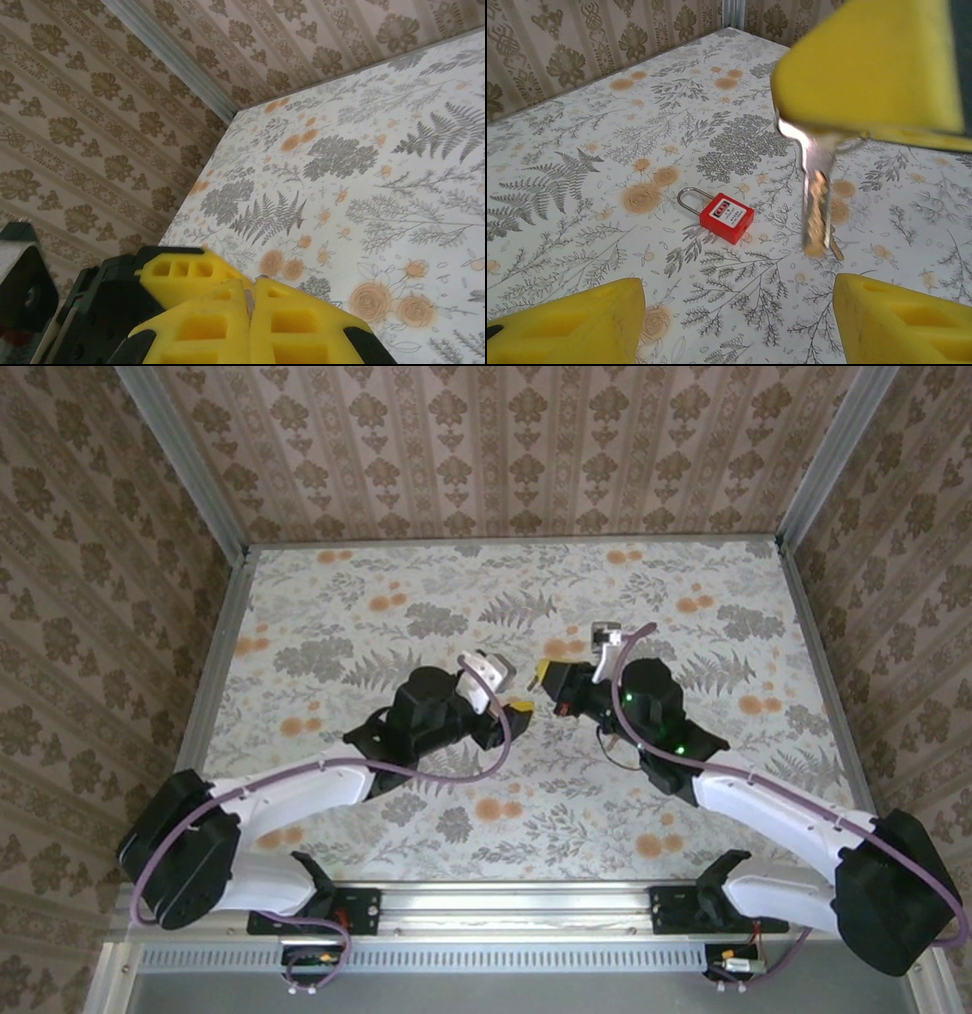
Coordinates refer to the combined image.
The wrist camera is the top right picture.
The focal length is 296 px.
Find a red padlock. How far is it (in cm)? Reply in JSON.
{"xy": [726, 218], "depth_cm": 30.3}
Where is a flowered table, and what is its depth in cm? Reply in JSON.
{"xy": [578, 159], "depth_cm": 38.2}
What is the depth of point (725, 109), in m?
0.471
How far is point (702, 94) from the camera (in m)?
0.499
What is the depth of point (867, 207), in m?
0.343
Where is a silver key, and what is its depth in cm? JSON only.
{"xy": [815, 205], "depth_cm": 8.3}
